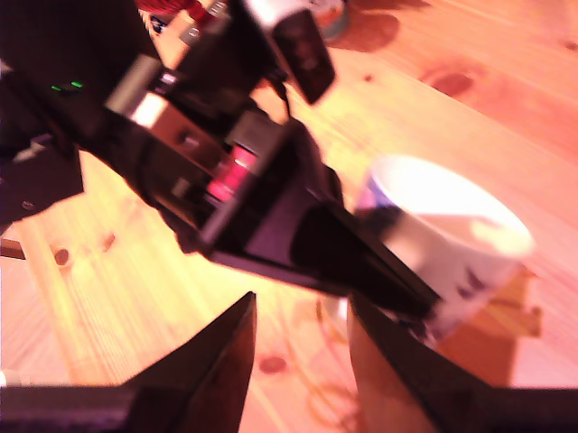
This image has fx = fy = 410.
* **the spot at (97, 195) distance from lens:** 58.0 centimeters
* **depth of the spot at (135, 244):** 51.4 centimeters
* **the spot at (560, 166) distance from lens:** 34.3 centimeters
* **farther from viewpoint the spot at (405, 225) vs the spot at (3, 334):** the spot at (3, 334)
* **real distance the spot at (248, 235) to the spot at (135, 244):** 40.7 centimeters
* **measured depth of the spot at (343, 86):** 47.2 centimeters
* **true distance the spot at (3, 334) to the spot at (560, 166):** 195.9 centimeters
* **est. distance the spot at (405, 225) to the spot at (343, 86):** 34.2 centimeters
